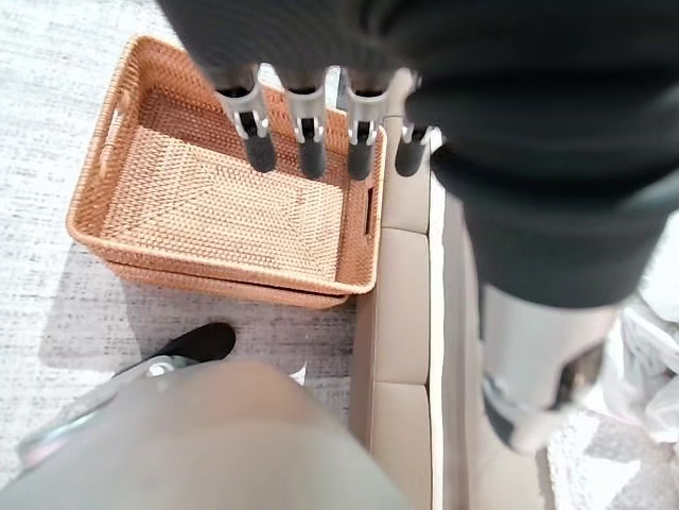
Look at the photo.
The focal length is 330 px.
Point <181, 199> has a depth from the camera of 22 in.
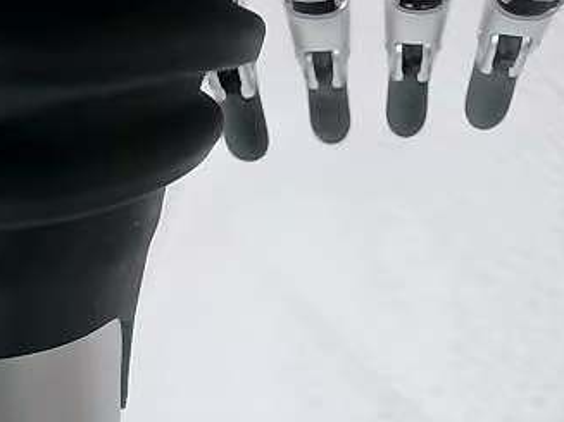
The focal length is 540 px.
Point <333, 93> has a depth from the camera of 7 in.
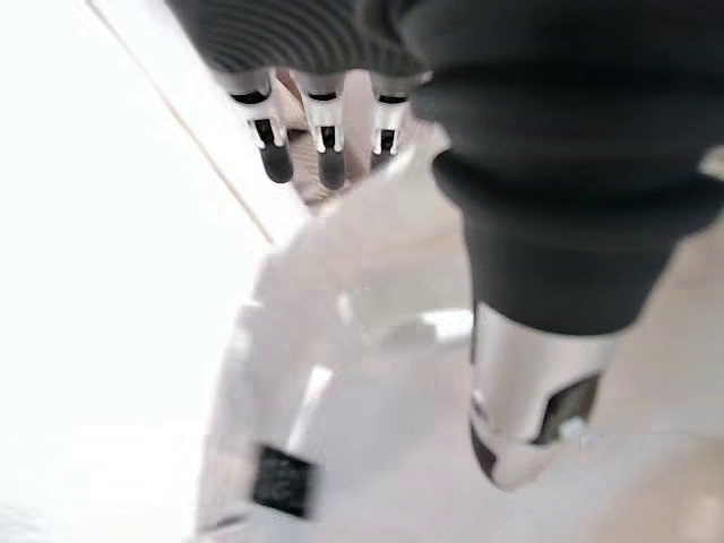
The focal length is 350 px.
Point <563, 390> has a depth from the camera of 3 in.
